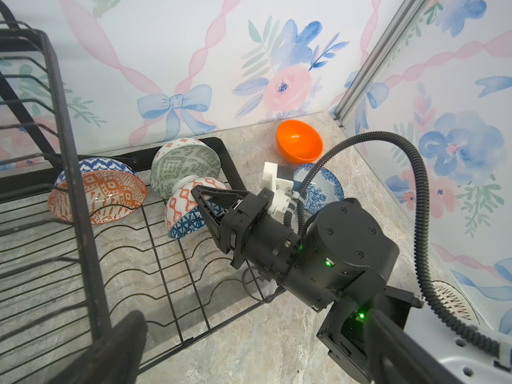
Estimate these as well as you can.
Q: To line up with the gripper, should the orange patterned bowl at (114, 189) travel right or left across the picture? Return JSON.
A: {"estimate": "right"}
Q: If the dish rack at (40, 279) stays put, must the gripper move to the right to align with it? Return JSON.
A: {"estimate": false}
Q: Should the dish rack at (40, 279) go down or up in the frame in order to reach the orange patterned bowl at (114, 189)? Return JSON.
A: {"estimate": "up"}
